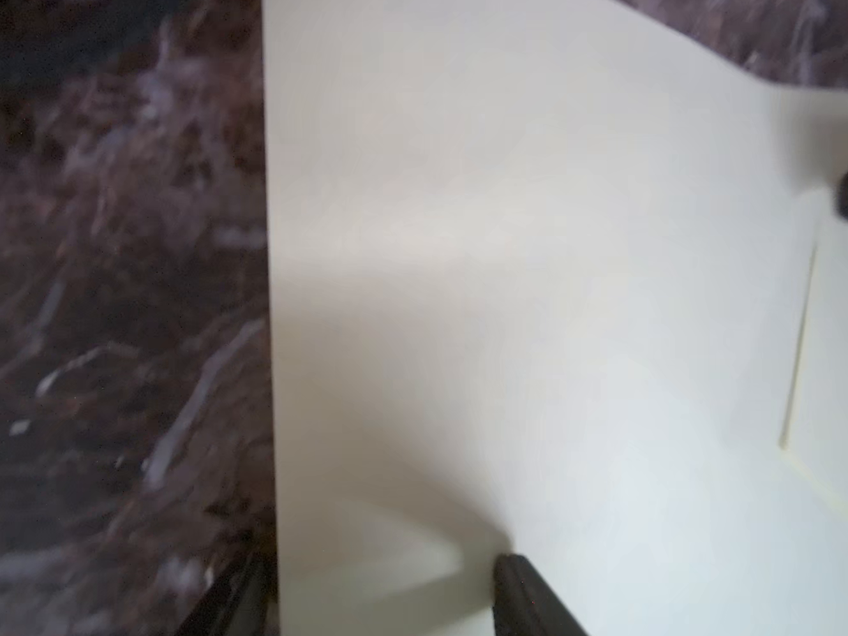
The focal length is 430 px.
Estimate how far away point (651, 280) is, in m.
0.102
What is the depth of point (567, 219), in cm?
9.8
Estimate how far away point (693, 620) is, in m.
0.108
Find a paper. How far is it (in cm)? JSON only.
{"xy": [550, 198], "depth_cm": 9.8}
